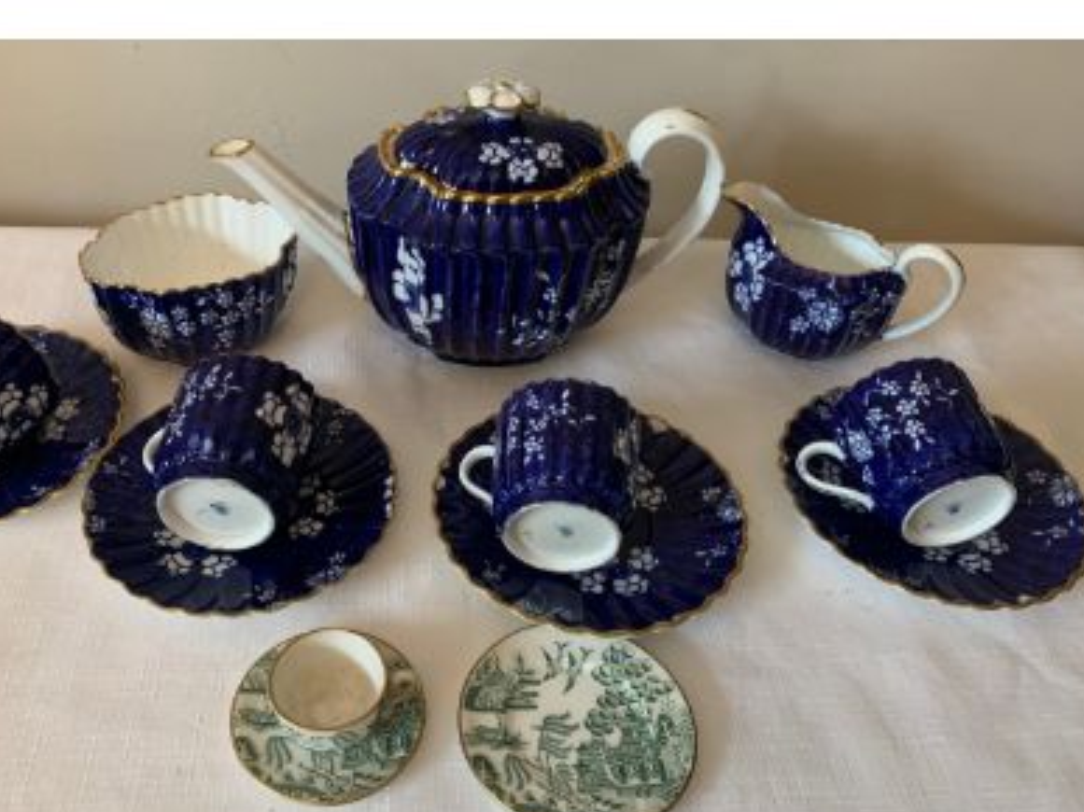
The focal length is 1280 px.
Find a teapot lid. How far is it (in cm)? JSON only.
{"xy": [499, 149], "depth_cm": 60.8}
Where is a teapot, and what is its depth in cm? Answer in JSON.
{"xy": [494, 219], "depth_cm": 60.0}
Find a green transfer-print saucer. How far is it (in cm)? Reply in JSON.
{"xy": [578, 732], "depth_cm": 55.3}
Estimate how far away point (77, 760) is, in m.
0.537
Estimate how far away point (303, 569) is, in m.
0.592
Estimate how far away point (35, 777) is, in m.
0.532
